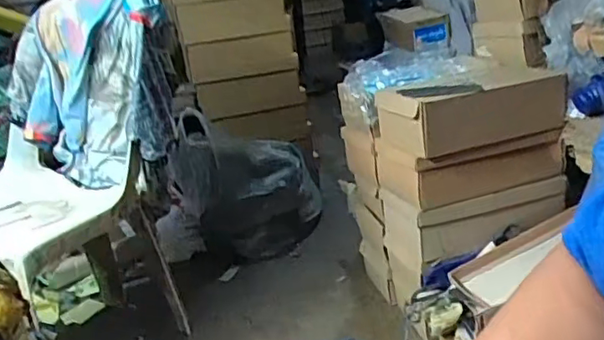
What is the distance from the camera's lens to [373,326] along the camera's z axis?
1346mm

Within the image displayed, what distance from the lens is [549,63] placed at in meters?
1.141

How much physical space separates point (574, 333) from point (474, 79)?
875 millimetres

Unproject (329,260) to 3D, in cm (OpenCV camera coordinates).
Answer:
(7.3, 24.0, 157.0)

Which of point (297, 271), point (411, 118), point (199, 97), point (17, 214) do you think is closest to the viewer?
point (411, 118)

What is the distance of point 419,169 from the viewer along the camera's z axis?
41.06 inches

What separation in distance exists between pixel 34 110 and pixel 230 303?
61.5 cm

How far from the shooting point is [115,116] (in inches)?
45.23

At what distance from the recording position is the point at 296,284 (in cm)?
150.7

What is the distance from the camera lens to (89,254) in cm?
144.8

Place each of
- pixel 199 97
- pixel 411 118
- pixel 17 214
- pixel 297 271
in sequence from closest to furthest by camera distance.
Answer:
1. pixel 411 118
2. pixel 17 214
3. pixel 297 271
4. pixel 199 97

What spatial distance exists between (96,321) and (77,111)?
49.9 cm

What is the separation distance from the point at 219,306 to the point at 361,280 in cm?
34.7

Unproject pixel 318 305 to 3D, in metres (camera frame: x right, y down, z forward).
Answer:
(0.039, 0.323, 1.406)

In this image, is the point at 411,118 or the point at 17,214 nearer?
the point at 411,118

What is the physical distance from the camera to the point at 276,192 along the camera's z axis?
1636mm

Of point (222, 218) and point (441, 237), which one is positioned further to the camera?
point (222, 218)

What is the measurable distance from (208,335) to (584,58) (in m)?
0.939

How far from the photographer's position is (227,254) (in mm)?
1566

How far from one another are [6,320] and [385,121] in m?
0.754

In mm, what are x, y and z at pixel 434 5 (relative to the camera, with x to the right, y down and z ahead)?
(517, -641, 2295)

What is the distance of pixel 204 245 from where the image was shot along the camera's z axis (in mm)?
1663

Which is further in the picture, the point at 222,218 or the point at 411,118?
the point at 222,218
